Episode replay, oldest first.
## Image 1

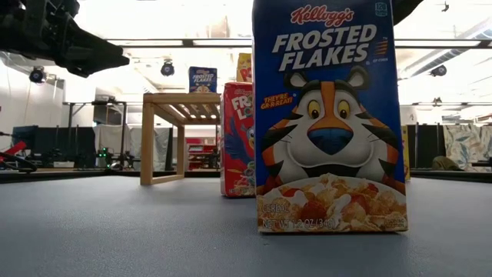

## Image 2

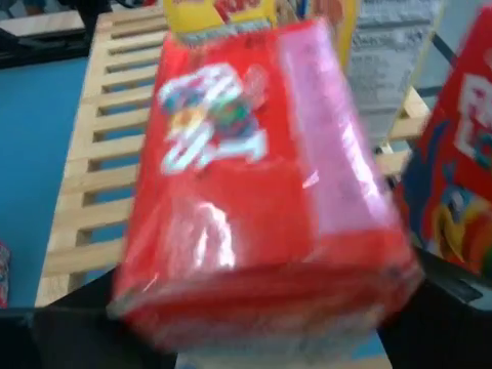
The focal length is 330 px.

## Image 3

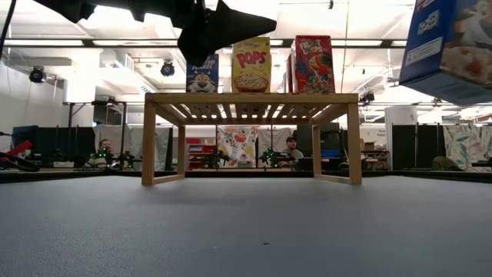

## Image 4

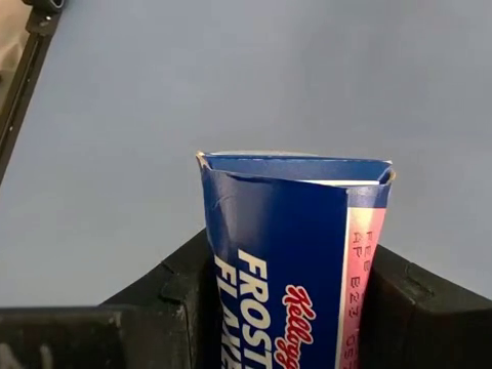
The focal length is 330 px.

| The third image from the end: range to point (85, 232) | 20.0 cm |
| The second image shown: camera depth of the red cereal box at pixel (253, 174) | 6.5 cm |
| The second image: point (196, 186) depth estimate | 6.6 cm |
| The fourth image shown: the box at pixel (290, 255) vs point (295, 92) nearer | the box at pixel (290, 255) |
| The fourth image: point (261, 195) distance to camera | 7.1 cm |
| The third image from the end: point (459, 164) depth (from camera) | 10.5 cm |
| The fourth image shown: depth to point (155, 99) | 29.7 cm |
